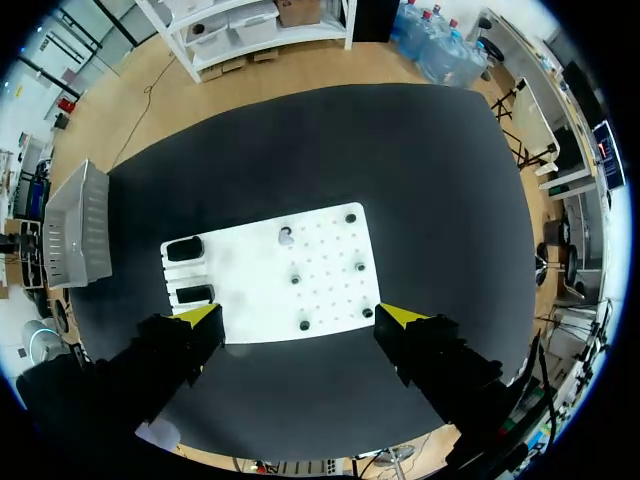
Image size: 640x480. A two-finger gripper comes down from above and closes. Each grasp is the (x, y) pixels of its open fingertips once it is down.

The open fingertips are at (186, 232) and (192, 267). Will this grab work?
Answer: Yes

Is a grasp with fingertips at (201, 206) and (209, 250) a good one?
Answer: No

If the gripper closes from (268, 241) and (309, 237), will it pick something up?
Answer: Yes

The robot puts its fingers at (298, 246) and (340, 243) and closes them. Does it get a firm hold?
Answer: No

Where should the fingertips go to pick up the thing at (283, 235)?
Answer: [[283, 253], [292, 223]]

